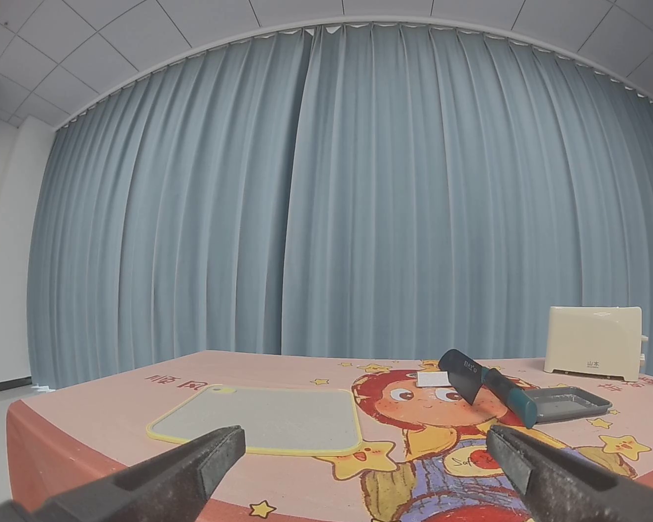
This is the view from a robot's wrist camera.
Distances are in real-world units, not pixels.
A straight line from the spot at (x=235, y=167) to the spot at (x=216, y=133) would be 0.33m long.
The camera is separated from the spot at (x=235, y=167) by 1.40m.
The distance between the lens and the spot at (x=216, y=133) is 1.48m.
